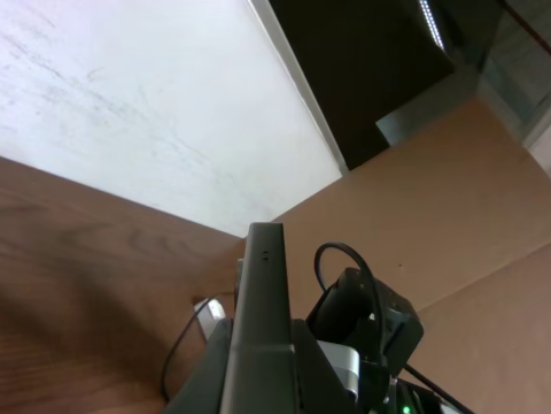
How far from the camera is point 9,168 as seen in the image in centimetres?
45.7

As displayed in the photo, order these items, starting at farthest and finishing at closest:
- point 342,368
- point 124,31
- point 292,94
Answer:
point 292,94 → point 124,31 → point 342,368

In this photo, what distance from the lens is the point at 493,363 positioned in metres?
0.835

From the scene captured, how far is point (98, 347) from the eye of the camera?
431mm

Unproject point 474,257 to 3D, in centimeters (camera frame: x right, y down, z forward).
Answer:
(47.4, 11.9, 88.8)

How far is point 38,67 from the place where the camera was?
0.380 metres

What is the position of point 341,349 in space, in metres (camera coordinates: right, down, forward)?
(0.032, 0.068, 0.179)

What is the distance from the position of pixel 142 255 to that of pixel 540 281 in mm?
847

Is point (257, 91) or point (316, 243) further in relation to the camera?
point (316, 243)

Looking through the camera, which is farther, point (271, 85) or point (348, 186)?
point (348, 186)

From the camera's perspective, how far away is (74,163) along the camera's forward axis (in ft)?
1.729

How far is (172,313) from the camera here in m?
0.603

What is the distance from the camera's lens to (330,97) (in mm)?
852

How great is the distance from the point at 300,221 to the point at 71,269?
69.6 cm

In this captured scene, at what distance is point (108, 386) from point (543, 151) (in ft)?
8.578

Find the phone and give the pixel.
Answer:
(261, 286)

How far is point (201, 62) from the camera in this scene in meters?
0.476

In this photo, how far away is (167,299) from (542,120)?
6.595ft
